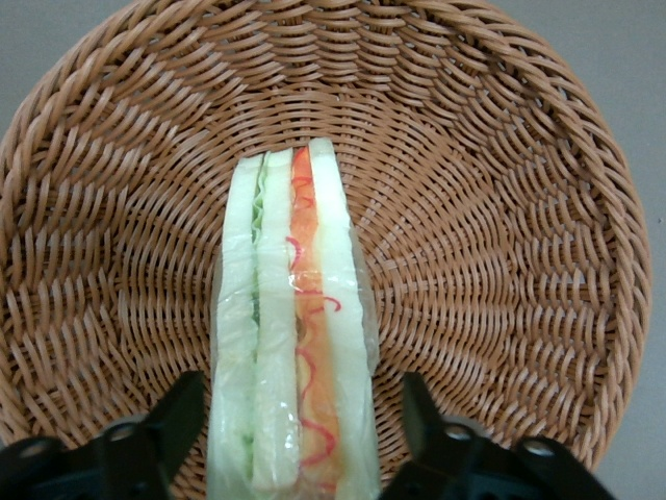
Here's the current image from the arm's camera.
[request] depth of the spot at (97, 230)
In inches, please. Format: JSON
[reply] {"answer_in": 7.9}
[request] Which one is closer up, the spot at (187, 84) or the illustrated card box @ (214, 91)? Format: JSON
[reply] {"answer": null}
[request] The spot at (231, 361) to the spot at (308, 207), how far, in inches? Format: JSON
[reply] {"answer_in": 2.6}
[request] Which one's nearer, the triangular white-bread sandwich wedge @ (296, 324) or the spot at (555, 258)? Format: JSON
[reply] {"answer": "triangular white-bread sandwich wedge @ (296, 324)"}
